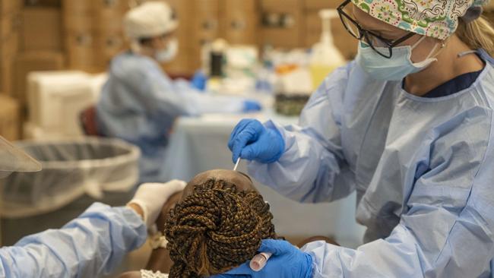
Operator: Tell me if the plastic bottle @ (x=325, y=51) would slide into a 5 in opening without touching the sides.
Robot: Yes
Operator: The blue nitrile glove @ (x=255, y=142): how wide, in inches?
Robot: 3.3 in
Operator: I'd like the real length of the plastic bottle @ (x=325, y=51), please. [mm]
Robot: 283 mm
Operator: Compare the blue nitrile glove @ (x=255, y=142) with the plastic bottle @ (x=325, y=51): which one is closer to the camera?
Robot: The blue nitrile glove
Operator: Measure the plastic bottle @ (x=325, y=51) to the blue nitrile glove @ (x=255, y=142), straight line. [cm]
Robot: 141.9 cm
